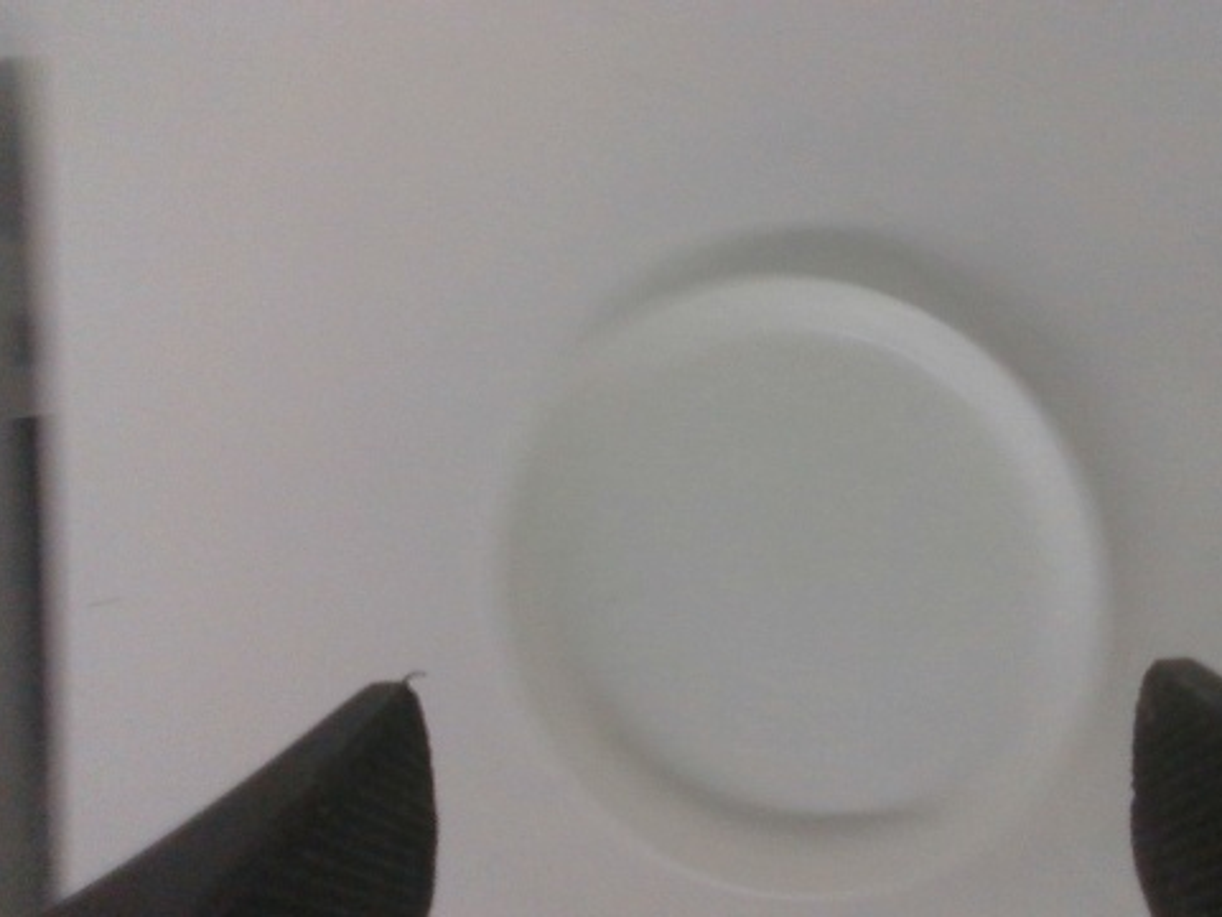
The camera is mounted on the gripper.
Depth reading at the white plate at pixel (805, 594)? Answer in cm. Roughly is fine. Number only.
36
